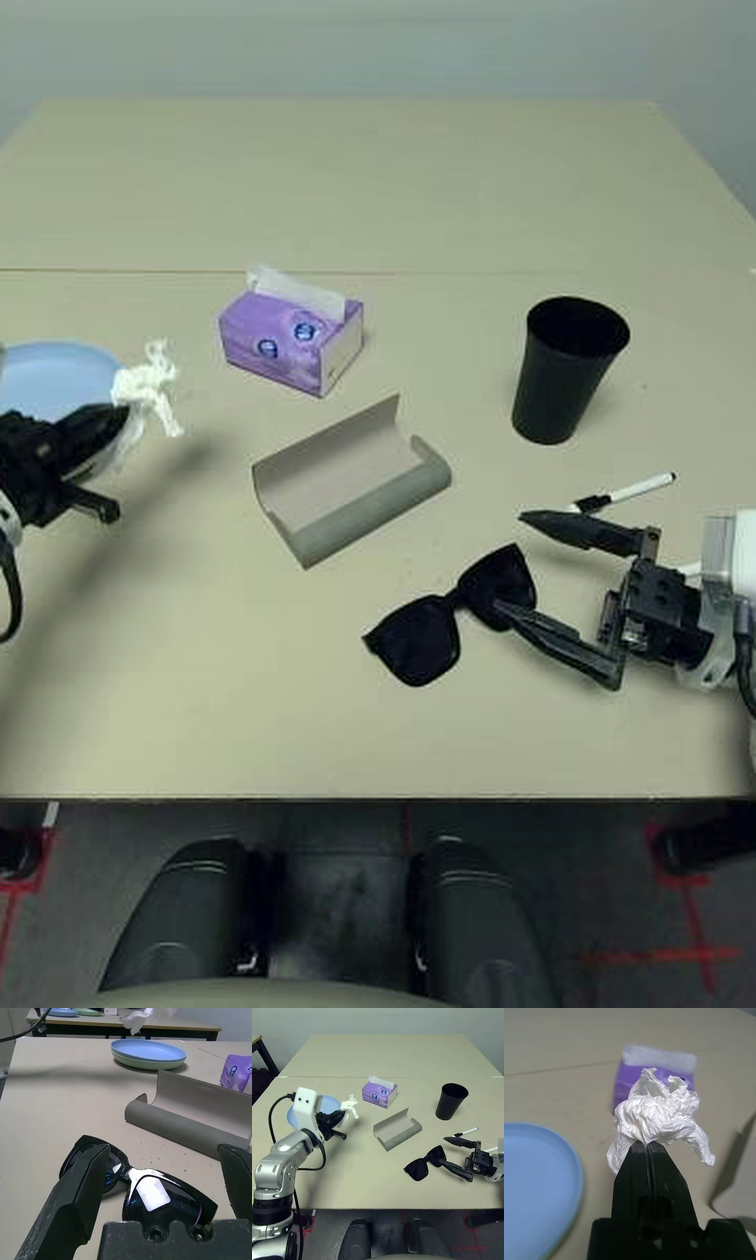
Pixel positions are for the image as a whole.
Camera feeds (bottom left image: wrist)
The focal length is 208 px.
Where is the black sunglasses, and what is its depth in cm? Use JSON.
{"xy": [150, 1189], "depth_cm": 15.9}
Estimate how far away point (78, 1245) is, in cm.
8.7
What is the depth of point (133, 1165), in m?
0.207
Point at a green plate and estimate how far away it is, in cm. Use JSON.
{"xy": [146, 1063], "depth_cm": 45.1}
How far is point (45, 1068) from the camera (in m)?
0.402
